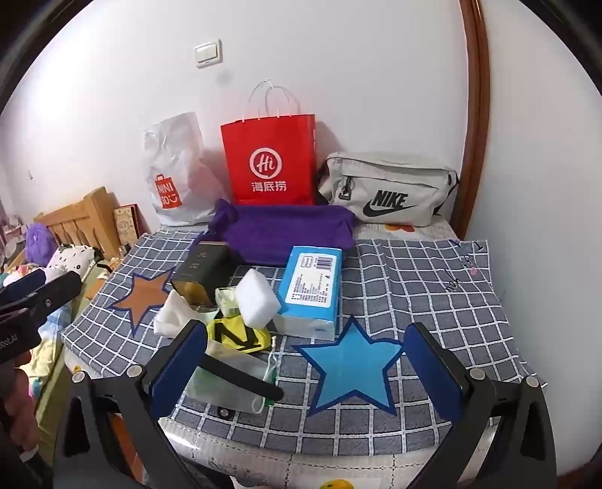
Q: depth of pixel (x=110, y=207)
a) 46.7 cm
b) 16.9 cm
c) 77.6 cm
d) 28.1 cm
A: c) 77.6 cm
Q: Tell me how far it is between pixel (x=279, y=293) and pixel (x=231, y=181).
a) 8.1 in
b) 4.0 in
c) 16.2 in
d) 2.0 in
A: c) 16.2 in
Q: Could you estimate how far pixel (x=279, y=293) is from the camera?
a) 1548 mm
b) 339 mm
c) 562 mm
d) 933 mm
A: b) 339 mm
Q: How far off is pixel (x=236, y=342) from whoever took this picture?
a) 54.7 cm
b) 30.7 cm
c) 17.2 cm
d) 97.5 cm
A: b) 30.7 cm
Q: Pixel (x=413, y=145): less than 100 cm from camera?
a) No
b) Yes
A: b) Yes
